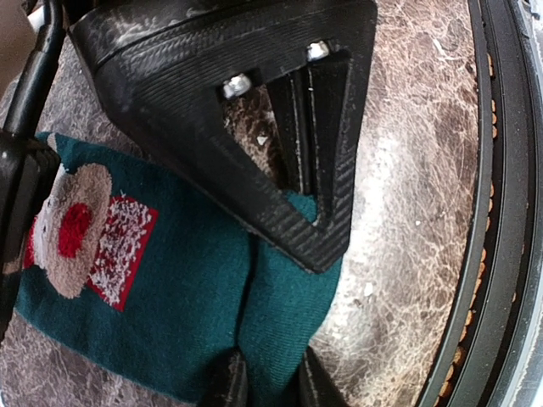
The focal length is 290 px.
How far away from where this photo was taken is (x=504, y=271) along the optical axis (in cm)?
10.4

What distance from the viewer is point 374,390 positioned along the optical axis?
96 mm

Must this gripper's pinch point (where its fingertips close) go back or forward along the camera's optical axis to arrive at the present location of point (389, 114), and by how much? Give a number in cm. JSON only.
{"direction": "forward", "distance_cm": 2.5}

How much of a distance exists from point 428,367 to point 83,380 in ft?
0.494

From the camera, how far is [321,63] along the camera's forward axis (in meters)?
0.065

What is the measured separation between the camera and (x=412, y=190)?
0.110 meters

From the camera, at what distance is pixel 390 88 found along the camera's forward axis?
0.387 feet

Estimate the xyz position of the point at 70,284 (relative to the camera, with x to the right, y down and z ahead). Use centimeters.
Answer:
(-8.0, 3.3, 9.9)

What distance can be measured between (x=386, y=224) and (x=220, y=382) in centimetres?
8.2

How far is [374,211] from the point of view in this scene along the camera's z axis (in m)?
0.108

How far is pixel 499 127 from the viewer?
117mm

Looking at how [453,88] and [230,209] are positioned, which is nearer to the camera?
[230,209]

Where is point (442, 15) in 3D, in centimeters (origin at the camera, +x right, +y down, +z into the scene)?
(10.8, -11.5, 12.8)

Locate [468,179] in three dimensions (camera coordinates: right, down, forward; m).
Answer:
(0.094, -0.012, 0.111)

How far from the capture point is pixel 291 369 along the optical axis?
0.076 meters

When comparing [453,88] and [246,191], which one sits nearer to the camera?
[246,191]

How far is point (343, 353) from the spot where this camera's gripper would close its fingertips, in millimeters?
30

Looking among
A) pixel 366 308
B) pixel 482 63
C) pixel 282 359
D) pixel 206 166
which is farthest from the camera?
pixel 482 63

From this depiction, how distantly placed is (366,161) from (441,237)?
0.046m

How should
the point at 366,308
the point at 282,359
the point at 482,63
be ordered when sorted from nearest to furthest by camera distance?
the point at 282,359
the point at 366,308
the point at 482,63

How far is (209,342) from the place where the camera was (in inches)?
3.51

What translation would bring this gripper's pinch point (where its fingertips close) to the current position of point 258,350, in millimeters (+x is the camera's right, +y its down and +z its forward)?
(-4, -8, -10)

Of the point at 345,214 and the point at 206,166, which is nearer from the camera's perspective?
the point at 206,166

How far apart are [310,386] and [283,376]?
14 mm

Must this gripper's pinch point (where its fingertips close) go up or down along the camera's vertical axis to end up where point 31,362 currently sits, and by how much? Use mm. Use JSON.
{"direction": "down", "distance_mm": 25}

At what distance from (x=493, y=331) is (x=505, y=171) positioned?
3.11 inches

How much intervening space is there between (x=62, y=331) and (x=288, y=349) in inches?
3.79
